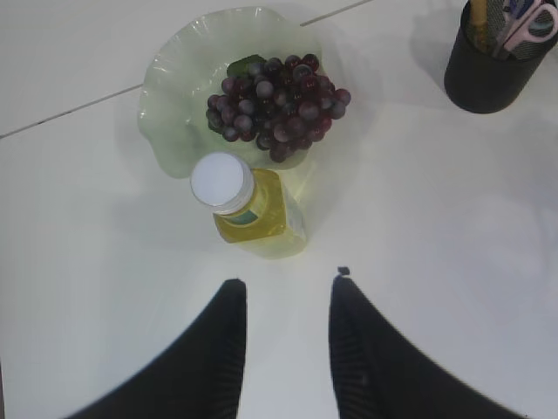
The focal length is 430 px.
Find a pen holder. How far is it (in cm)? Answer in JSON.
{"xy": [488, 71], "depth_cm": 38.9}
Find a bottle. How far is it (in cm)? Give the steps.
Position in the image: (254, 214)
Opposite edges: (216, 227), (282, 184)
Size in the image = sqrt((282 - 216)^2 + (227 - 184)^2) = 79 px
Physical size: about 6.4 cm
Distance = focal length * physical size / size in the image = 430 * 6.4 / 79 = 34.8 cm
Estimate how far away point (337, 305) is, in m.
0.104
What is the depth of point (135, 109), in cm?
56.3
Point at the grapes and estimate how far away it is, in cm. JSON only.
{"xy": [279, 106], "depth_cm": 43.8}
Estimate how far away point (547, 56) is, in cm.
46.6
